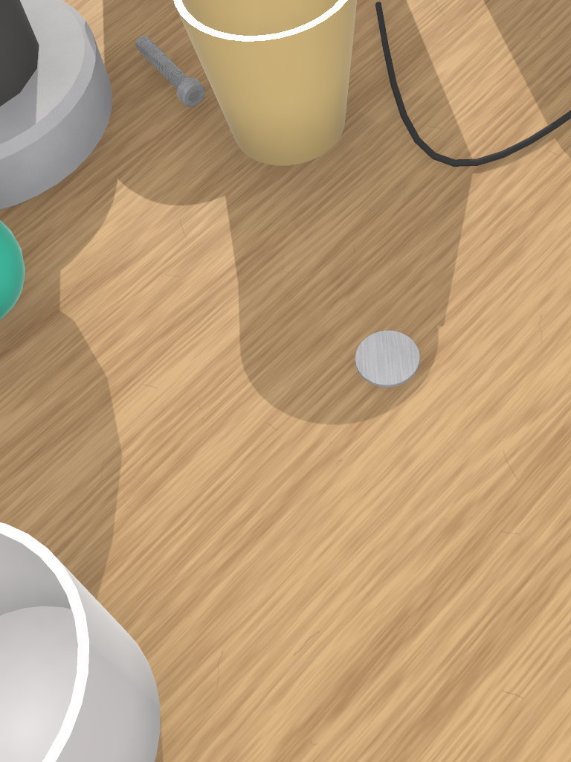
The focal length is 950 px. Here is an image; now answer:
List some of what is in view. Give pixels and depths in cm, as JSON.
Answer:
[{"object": "coin", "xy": [387, 359], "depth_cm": 36.2}]

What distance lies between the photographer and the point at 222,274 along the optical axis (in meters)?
0.395

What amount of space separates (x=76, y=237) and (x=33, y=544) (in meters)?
0.191

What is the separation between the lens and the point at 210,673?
0.311 metres

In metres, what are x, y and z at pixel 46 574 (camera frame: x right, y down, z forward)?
(-0.073, 0.059, 0.287)

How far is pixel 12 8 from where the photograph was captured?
1.303 feet

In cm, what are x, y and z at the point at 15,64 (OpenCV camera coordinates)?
(-11.6, -13.6, 40.8)

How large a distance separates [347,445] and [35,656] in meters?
0.130

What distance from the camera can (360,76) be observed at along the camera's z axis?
444 mm

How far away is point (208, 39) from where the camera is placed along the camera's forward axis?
359 millimetres

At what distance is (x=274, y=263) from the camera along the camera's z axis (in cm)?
39.4

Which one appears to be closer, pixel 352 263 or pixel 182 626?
pixel 182 626

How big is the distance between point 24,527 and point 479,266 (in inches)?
7.99

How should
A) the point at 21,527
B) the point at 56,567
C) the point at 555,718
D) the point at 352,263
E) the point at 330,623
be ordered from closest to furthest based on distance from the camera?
1. the point at 56,567
2. the point at 555,718
3. the point at 330,623
4. the point at 21,527
5. the point at 352,263

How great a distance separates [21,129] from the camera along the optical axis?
403 millimetres

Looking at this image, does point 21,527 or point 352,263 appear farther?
point 352,263

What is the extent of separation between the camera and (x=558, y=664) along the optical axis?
0.981 ft
